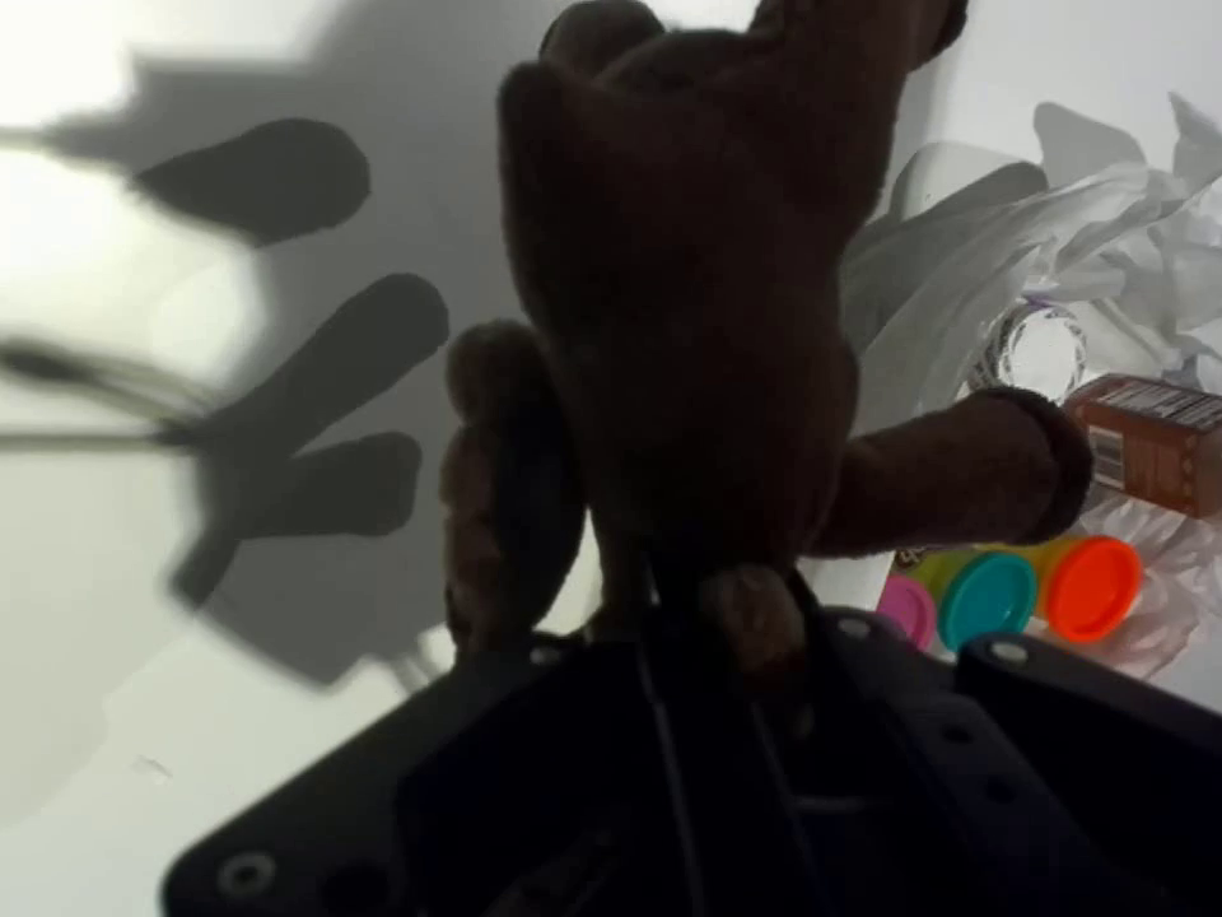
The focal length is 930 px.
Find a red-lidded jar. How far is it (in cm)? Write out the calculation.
Position in the image: (1198, 454)
Edge pixels: (1191, 516), (1220, 396)
Size in pixels = sqrt((1220 - 1191)^2 + (516 - 396)^2) = 123 px
True size ≈ 5.5 cm
Depth = focal length * true size / size in pixels = 930 * 5.5 / 123 = 41.6 cm
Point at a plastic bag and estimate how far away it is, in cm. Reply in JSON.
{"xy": [1147, 246], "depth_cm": 34.9}
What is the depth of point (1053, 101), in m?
0.401
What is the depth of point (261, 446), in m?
0.324
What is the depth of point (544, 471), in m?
0.141
